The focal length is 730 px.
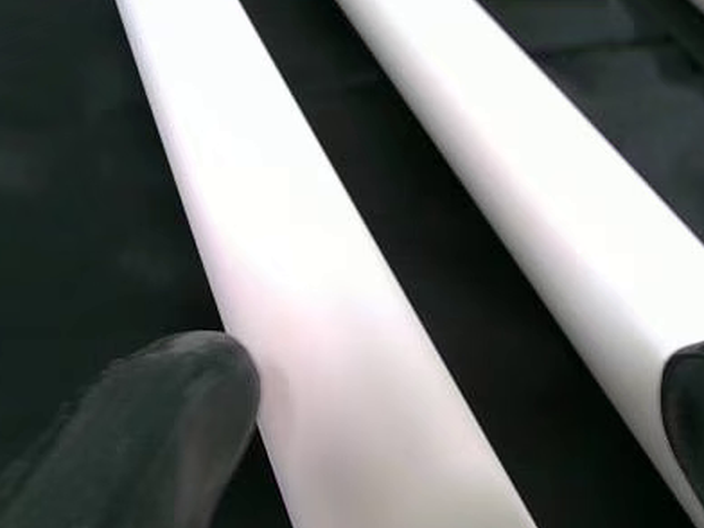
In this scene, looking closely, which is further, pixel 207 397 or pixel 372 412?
pixel 372 412

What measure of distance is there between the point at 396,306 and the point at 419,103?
7.4cm

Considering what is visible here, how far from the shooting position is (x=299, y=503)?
0.368 feet

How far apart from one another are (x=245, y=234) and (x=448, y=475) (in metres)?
0.06

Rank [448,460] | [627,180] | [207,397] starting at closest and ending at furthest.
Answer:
1. [207,397]
2. [448,460]
3. [627,180]

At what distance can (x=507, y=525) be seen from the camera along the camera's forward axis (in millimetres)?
105

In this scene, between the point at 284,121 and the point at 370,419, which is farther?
the point at 284,121

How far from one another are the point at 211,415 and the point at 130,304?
0.08m

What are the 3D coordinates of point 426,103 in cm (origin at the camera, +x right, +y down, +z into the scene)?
(1.9, -4.0, 18.2)

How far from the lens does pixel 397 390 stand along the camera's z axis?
0.12m

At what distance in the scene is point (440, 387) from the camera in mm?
119

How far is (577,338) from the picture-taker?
13.9cm

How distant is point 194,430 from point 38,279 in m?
0.10

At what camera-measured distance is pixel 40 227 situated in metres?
0.17

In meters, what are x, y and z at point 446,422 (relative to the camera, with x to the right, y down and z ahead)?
(0.015, 0.025, 0.115)

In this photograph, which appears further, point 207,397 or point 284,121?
point 284,121

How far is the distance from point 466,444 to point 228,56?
11.1 centimetres

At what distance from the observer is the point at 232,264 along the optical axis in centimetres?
13.7

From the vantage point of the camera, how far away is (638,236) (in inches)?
5.69

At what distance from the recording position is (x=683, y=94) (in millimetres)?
235

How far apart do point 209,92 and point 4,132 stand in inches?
2.47

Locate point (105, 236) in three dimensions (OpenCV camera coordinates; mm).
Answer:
(-56, -6, 170)

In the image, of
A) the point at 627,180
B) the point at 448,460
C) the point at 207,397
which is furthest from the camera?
the point at 627,180
